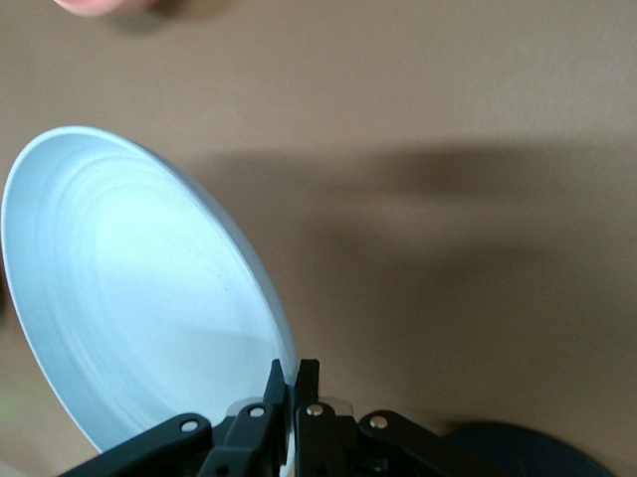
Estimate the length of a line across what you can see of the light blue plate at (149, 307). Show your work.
Actual span ~ 16.1 cm
Opposite edges: (49, 132), (207, 416)
Span in pixels = sqrt((207 - 49)**2 + (416 - 132)**2) = 325 px
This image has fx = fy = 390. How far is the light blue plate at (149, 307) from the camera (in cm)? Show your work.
Depth = focal length * actual span / span in pixels = 390 * 16.1 / 325 = 19.3 cm
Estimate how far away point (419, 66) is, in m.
0.235
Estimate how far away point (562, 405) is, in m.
0.242
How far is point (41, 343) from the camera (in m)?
0.225
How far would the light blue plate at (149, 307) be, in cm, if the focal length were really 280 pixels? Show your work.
Depth = focal length * actual span / span in pixels = 280 * 16.1 / 325 = 13.9 cm
